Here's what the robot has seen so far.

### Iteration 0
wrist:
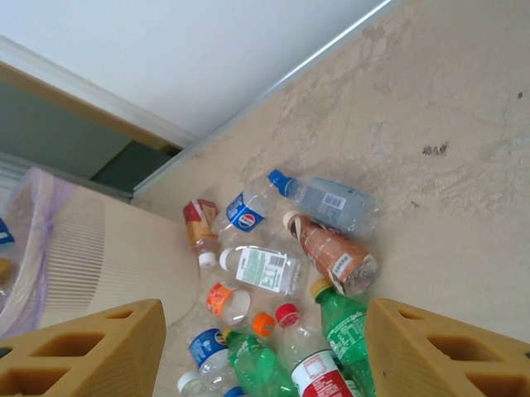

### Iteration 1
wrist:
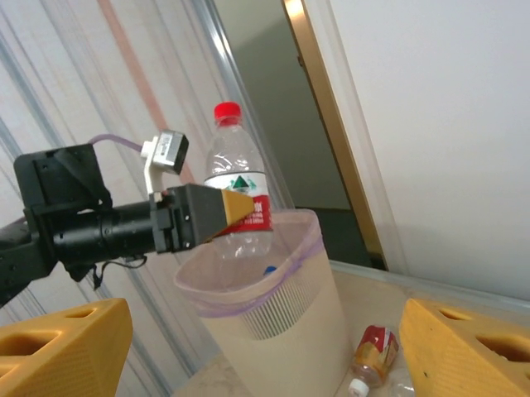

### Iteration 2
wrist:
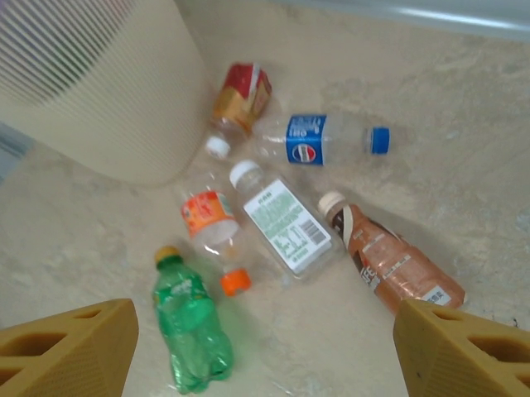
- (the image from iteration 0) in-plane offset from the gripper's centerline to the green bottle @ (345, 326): Right 3 inches, down 9 inches
